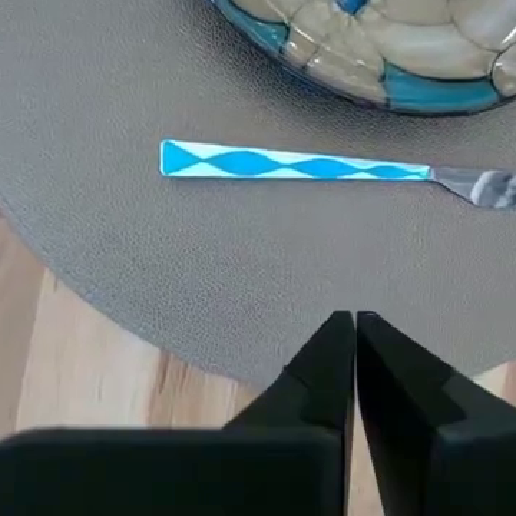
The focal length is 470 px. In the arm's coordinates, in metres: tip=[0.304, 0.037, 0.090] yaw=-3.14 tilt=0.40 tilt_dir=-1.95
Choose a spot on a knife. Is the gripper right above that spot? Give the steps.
Knife: at (384, 171)
Where the gripper would land: (297, 301)
Gap right in the picture ≈ 0.040 m
Gap up in the picture ≈ 0.060 m
Picture right, in the arm's axes = (cos(yaw), sin(yaw)) = (cos(-3.14), sin(-3.14)) = (-1.000, -0.002)
Picture up, in the arm's axes = (-sin(yaw), cos(yaw)) = (0.002, -1.000)
Move = gap right × picture right + gap up × picture up = 0.040 × (-1.000, -0.002) + 0.060 × (0.002, -1.000) = (-0.040, -0.060) m
Target = tip + move = (0.304, 0.037) + (-0.040, -0.060) = (0.264, -0.023) m
Length of the move = √((-0.040)² + (-0.060)²) = 0.072 m
Lined up (within 0.02 m)? 0.072 ≥ 0.02, so no
